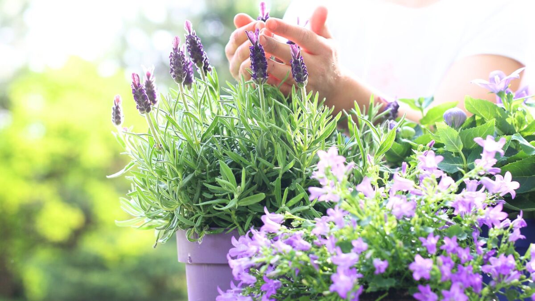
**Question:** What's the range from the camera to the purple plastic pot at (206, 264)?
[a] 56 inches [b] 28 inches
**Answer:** b

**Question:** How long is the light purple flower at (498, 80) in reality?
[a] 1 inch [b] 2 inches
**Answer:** b

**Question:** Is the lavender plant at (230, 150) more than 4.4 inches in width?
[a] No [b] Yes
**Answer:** b

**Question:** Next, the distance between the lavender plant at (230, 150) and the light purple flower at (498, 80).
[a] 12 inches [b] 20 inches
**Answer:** a

